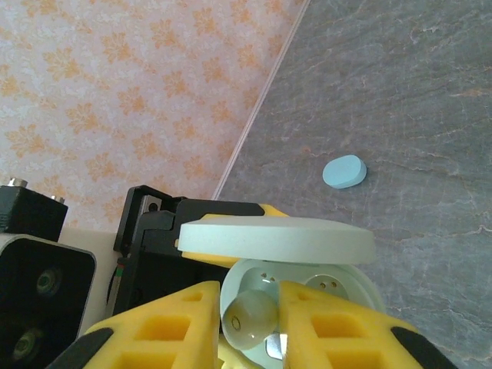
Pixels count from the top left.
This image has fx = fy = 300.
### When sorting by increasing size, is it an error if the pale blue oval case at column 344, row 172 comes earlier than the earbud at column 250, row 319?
Yes.

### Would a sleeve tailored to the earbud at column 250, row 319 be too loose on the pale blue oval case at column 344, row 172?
No.

